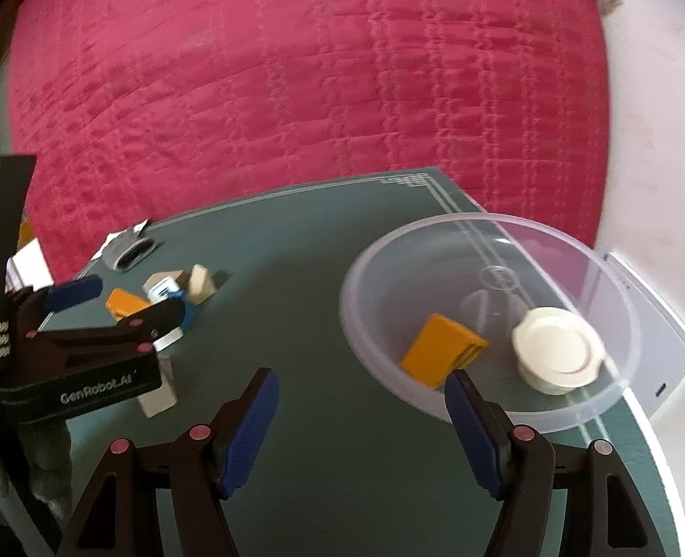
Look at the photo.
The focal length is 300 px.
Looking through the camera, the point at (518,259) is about twenty-six centimetres away.
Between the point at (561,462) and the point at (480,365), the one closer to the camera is the point at (561,462).
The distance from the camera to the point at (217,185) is fifty-six centimetres.
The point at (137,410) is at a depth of eighteen centimetres.
